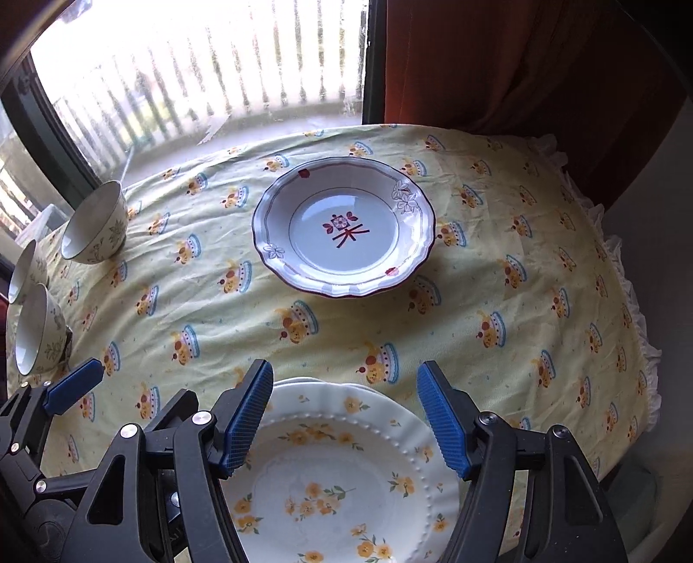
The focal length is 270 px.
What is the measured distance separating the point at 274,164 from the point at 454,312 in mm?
287

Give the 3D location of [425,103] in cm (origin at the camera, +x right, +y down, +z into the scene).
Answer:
(13.2, -31.5, 33.5)

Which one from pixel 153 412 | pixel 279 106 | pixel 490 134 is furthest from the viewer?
pixel 279 106

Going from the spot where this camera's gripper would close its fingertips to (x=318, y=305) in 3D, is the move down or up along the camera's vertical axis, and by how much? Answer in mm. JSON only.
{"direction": "up", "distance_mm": 29}

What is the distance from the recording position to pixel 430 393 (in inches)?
4.00

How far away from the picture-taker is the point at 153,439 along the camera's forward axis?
0.07m

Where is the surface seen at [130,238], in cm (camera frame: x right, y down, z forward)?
(-29.9, -8.1, 27.8)

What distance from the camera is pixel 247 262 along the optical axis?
26.0 cm

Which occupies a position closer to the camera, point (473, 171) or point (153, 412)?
point (153, 412)

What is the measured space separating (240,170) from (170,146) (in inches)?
74.92

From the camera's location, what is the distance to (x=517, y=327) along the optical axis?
23.1 cm

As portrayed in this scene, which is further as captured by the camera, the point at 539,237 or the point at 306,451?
the point at 539,237

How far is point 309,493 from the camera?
0.525 feet

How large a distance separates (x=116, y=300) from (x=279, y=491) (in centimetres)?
28.2

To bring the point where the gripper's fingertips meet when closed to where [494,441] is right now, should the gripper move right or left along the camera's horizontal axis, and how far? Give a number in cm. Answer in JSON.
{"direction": "right", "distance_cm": 4.5}

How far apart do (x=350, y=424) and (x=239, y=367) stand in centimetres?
11.2

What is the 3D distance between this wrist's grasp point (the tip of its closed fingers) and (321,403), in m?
0.06

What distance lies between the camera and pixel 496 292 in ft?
0.80

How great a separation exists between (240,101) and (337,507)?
2.14m

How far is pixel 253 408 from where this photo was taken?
9.2 centimetres

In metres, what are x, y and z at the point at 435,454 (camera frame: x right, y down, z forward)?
(0.063, 0.108, 0.153)

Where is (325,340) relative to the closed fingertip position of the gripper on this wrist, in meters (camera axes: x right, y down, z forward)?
(-0.018, 0.001, 0.098)

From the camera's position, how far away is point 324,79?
1.40 meters

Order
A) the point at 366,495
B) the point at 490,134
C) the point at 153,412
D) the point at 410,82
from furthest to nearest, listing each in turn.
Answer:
the point at 490,134 → the point at 410,82 → the point at 153,412 → the point at 366,495

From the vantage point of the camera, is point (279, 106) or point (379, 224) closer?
point (379, 224)

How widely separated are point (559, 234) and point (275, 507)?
0.46 m

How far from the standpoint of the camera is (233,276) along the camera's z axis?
25.4 centimetres
